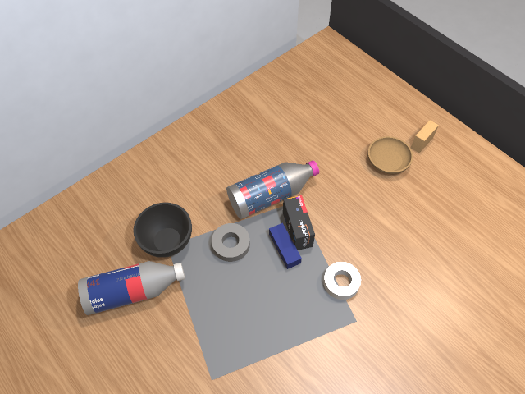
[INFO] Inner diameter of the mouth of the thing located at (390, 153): 8.4 cm
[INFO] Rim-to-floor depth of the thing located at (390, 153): 2.0 cm
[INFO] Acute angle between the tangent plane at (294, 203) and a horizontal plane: 0 deg
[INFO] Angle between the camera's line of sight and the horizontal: 58 deg
